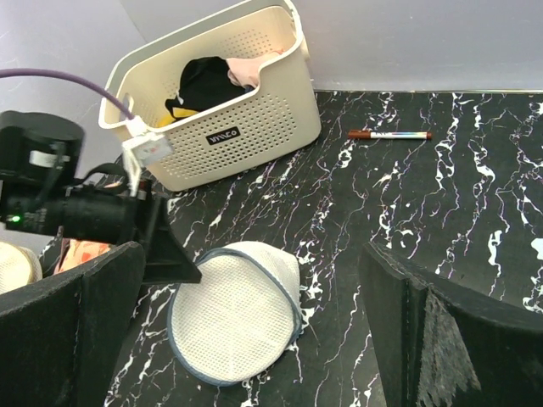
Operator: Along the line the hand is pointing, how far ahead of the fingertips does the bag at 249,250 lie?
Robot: The bag at 249,250 is 17.7 cm ahead.
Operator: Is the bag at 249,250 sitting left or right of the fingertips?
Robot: For the bag at 249,250, it's left.
